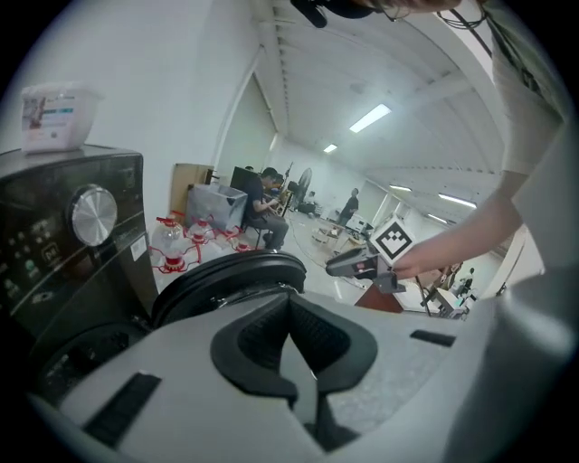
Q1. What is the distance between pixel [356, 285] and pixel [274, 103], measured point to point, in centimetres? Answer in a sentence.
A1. The distance from pixel [356, 285] to pixel [274, 103] is 429 cm.

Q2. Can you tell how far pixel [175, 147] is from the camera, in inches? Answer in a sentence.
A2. From the lens, pixel [175, 147] is about 33 in away.

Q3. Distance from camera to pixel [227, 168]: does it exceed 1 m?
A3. yes

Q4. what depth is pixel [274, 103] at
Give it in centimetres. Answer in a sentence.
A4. The range from the camera to pixel [274, 103] is 254 cm.

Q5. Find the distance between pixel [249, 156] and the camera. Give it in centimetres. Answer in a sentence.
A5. From where the picture was taken, pixel [249, 156] is about 302 cm away.

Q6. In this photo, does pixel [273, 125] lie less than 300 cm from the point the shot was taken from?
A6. no

